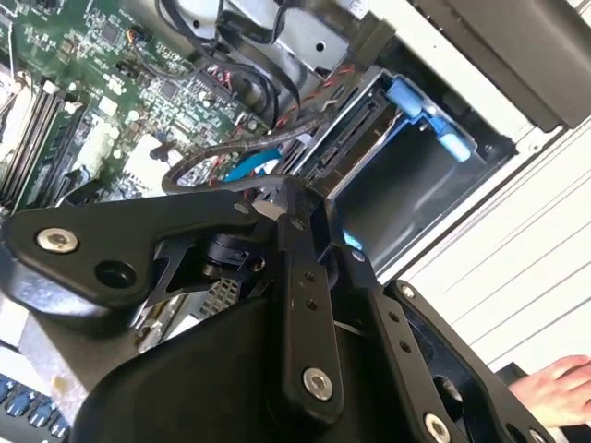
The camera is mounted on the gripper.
Question: Check whether the distance from the camera to point column 545, row 159 exceeds 0.17 m.
Answer: yes

Question: Check whether point column 49, row 116 lies at a greater depth than point column 116, row 262.
Answer: yes

Question: How far is point column 504, row 25 away from point column 196, row 136 (meters)? Answer in a sentence.
Answer: I get 0.245 m.

Question: If I'm looking through this camera, how far away is point column 504, row 25 (meters)? Tell me briefly.
Answer: Close to 0.135 m.

Question: I'm checking: point column 196, row 136 further than 0.22 m from the camera?
Answer: yes

